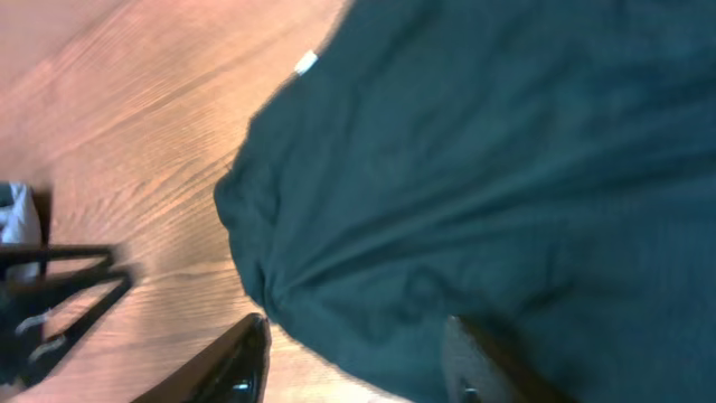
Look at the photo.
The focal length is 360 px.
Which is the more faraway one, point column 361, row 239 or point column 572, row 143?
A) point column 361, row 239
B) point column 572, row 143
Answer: A
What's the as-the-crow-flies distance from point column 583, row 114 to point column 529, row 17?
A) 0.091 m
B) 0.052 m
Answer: A
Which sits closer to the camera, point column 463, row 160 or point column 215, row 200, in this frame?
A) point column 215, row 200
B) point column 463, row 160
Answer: B
